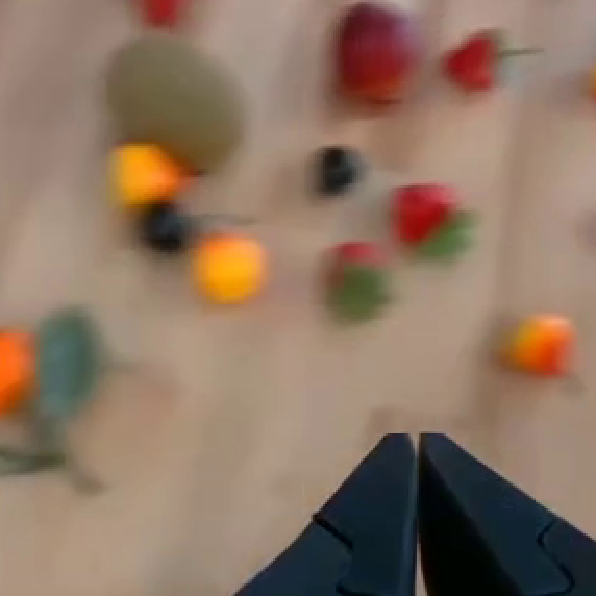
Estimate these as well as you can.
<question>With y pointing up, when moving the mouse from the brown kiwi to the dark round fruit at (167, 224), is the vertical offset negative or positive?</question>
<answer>negative</answer>
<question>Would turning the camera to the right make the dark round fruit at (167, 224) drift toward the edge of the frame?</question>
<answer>yes</answer>
